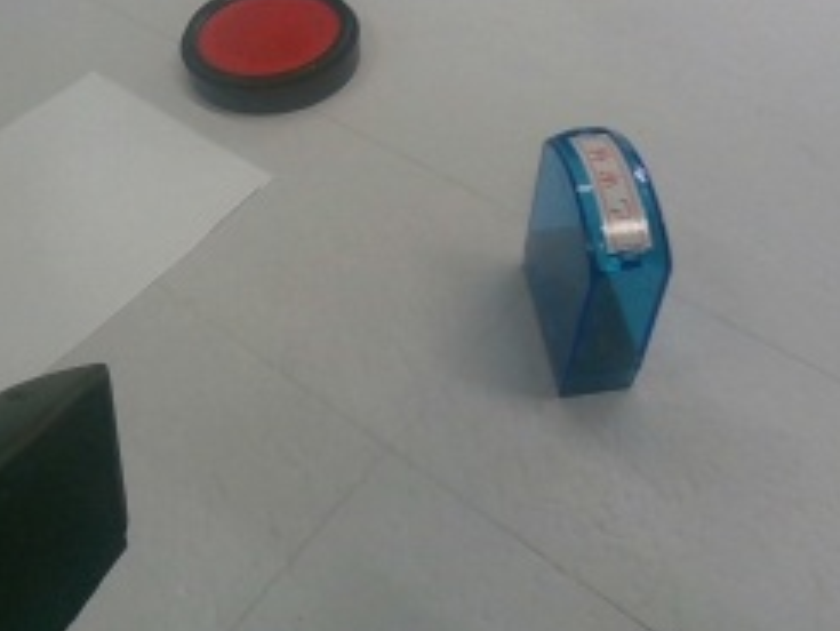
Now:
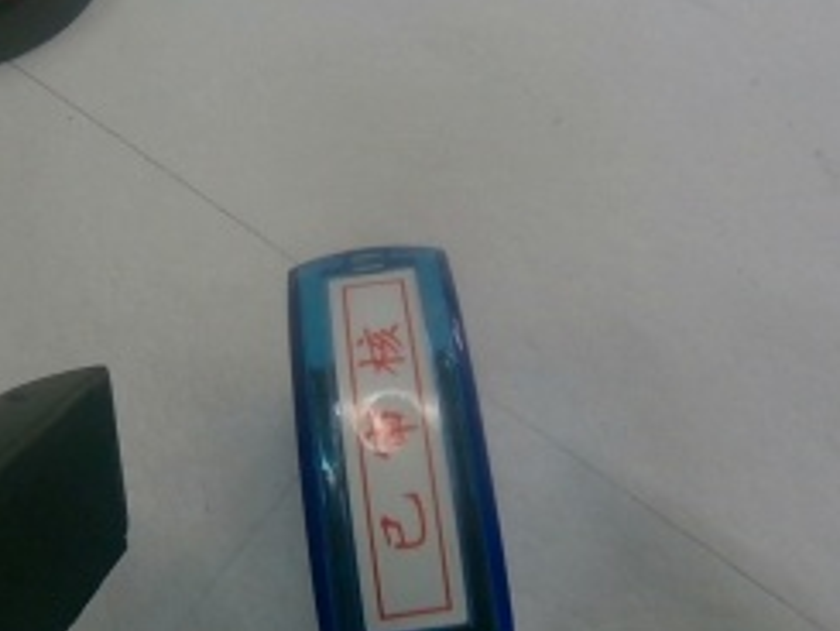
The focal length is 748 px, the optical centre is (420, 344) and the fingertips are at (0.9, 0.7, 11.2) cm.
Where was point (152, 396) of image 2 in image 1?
[418, 269]
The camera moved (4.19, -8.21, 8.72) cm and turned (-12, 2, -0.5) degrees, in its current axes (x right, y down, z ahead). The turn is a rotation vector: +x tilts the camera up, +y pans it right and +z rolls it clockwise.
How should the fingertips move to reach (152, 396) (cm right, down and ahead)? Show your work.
In image 1: (418, 269)
Lens distortion: small
With the camera's turn undone = (418, 269) rotated by (12, -2, 0.5) degrees = (392, 105)
Disparity in y = 105 - 396 = -291 px
Pixels from centre = 105 - 344 = -239 px
Depth = (focal length × move down - pixels from centre × move ahead) / disparity = (748 × (-8.21) - (-239) × 8.72) / (-291) = (-6141.08 - (-2084.08)) / (-291) = -4057 / (-291) = 13.9 cm
Right of the camera = (x - centre x) × depth / focal length = (152 - 420) × 13.9 / 748 = -5.0 cm
Down from the camera = (y - centre y) × depth / focal length = (396 - 344) × 13.9 / 748 = 1.0 cm
Offset = (right, down, depth) - fingertips = (-5.0, 1.0, 13.9) - (0.9, 0.7, 11.2) = (-5.9, 0.3, 2.7) cm
If I closed now, would that point be between the fingertips? no
